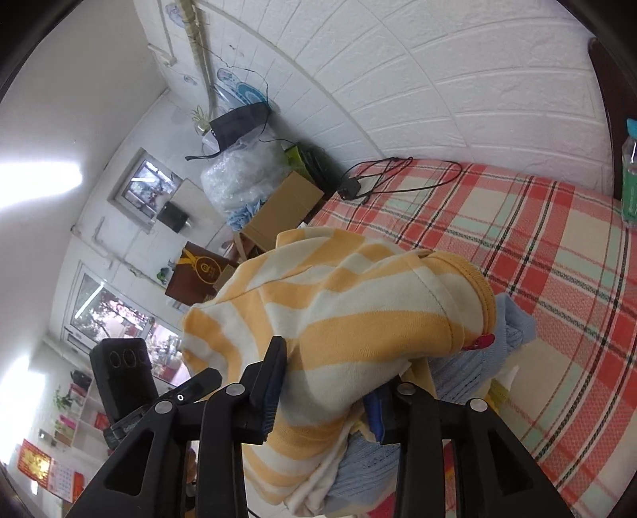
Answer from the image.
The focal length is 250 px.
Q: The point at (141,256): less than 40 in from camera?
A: No.
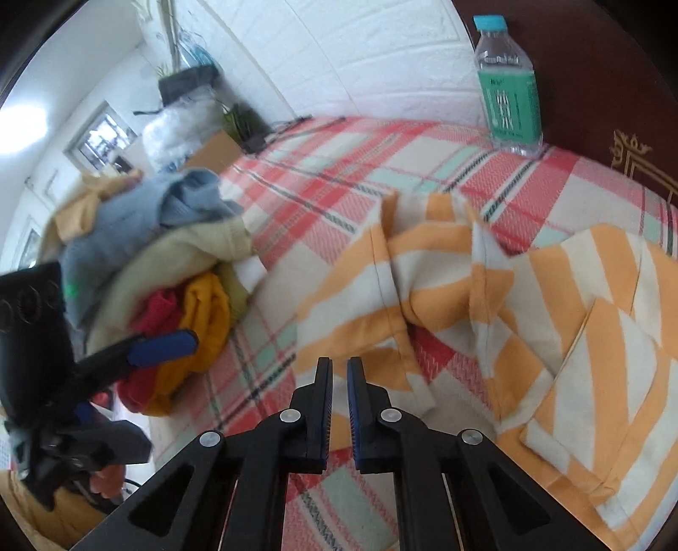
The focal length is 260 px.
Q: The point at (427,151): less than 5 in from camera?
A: No.
